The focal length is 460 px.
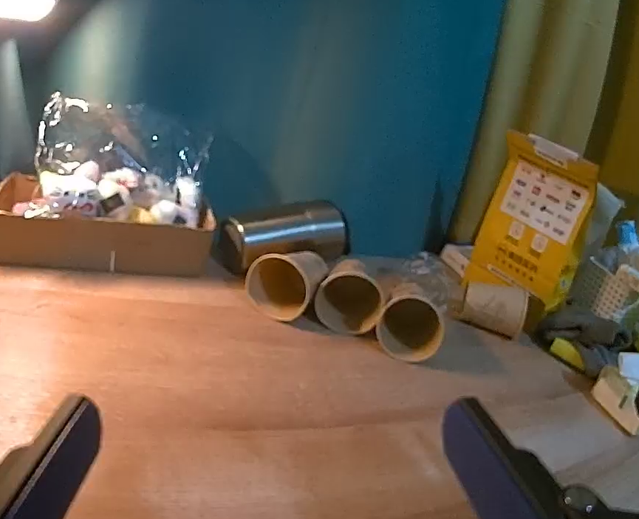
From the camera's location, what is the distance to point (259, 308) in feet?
1.627

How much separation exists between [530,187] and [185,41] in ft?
1.673

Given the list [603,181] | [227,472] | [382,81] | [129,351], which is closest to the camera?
[227,472]

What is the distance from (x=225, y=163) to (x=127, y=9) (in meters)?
0.247

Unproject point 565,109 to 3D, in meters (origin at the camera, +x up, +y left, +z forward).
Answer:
(0.272, -0.449, 0.703)

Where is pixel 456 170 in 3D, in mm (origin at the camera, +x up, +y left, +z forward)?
(153, -235, 745)

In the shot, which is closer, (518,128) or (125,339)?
(125,339)

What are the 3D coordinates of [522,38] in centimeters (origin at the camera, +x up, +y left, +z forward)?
(36.7, -34.6, 64.0)

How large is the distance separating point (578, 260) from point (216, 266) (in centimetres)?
52.7

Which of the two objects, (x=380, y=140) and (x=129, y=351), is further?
(x=380, y=140)

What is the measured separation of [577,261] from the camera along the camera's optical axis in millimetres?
608

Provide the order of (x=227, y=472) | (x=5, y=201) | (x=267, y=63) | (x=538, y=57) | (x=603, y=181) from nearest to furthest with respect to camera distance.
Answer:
(x=227, y=472) < (x=5, y=201) < (x=267, y=63) < (x=538, y=57) < (x=603, y=181)

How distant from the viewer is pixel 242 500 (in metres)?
0.268

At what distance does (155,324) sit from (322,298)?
18.2 cm

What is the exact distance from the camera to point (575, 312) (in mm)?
572

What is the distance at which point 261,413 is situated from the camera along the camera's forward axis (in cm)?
35.2

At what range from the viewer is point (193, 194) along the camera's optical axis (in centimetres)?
53.8

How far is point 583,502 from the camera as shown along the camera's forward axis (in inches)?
2.78

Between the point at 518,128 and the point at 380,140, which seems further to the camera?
the point at 518,128

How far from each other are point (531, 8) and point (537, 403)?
1.991 ft

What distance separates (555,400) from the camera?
18.62 inches

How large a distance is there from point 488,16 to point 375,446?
64.6cm

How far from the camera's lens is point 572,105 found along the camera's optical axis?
70.2 cm
